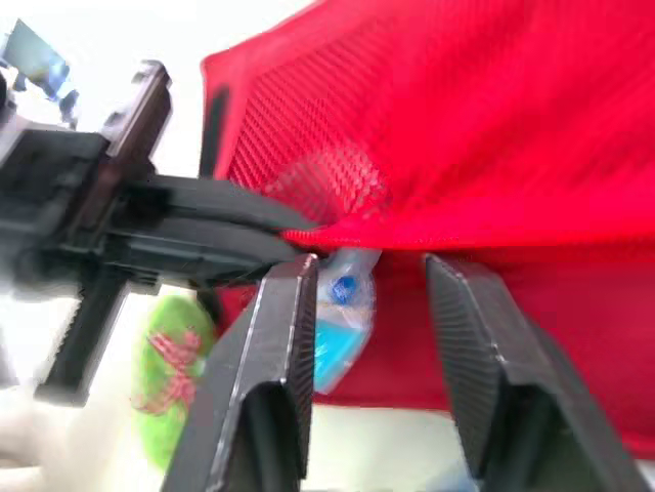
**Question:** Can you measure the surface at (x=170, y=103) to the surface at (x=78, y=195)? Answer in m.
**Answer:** 0.061 metres

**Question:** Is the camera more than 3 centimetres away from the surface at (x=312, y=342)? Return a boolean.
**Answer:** true

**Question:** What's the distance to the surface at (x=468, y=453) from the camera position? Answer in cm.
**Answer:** 7.1 centimetres

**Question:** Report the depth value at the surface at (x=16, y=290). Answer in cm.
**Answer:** 11.6 centimetres

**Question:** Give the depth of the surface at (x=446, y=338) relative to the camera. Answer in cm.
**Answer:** 7.9 centimetres

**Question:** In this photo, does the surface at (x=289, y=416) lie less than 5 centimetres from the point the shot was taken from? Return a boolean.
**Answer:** false

